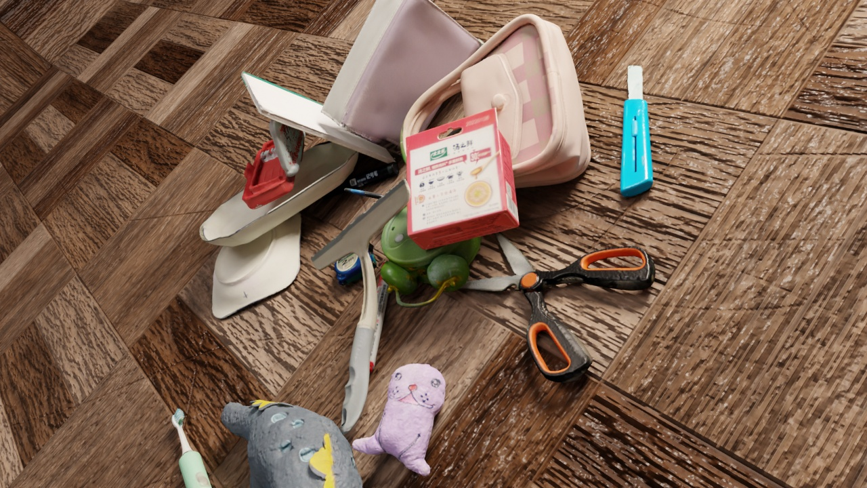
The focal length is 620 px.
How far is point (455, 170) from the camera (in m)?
0.653
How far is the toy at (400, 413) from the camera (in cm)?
63.0
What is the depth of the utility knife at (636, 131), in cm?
72.0
